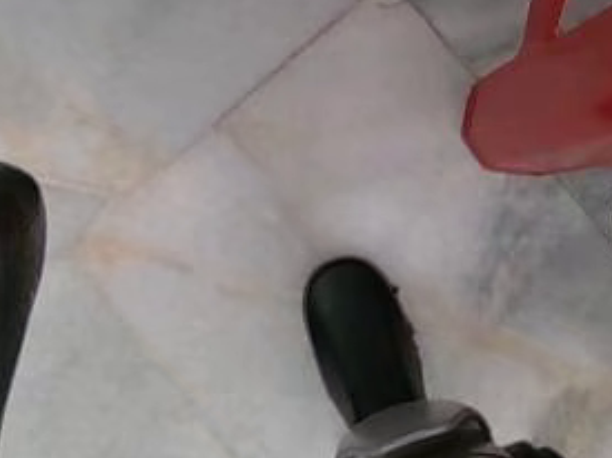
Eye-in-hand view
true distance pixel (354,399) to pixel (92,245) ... 9 inches
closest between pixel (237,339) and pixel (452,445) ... Pixel (452,445)
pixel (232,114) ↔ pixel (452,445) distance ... 13 inches
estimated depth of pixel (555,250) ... 26 inches
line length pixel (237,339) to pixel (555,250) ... 9 inches
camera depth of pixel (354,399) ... 24 inches
